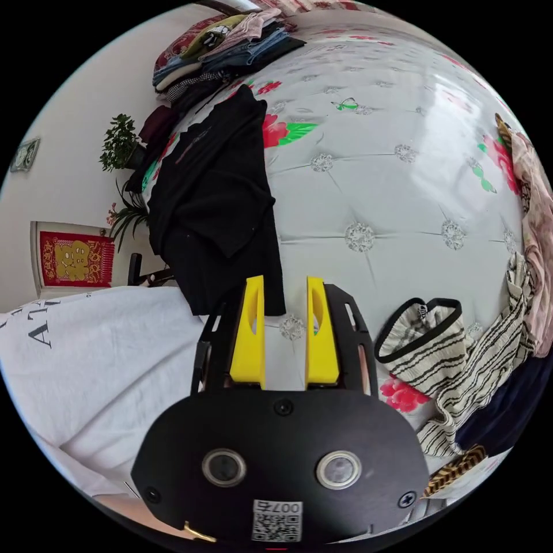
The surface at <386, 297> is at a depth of 151 mm.
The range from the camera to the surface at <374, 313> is 157 mm.
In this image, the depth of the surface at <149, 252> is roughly 1580 mm.
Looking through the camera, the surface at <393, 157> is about 137 mm away.
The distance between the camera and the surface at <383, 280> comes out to 152 mm.
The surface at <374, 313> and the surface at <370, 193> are 139 mm apart.
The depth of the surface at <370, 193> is 156 mm.
